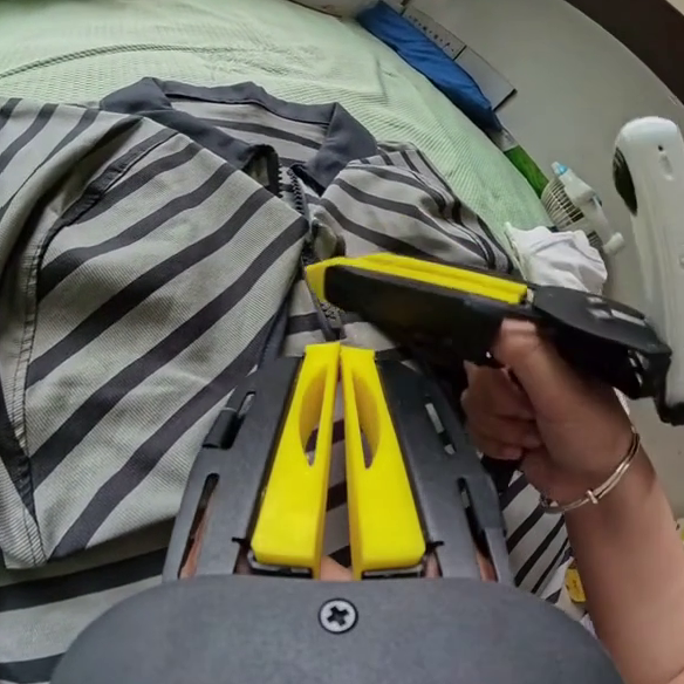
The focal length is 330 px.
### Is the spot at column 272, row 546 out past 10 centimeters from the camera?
no

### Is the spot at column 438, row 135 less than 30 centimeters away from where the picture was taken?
no

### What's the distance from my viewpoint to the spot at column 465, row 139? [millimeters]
Estimated at 719 millimeters.

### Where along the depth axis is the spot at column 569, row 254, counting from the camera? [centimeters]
Around 48.5 centimeters.

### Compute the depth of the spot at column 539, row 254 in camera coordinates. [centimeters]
Around 46.3 centimeters.

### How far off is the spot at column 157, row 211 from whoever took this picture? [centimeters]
I'd estimate 18.7 centimeters.

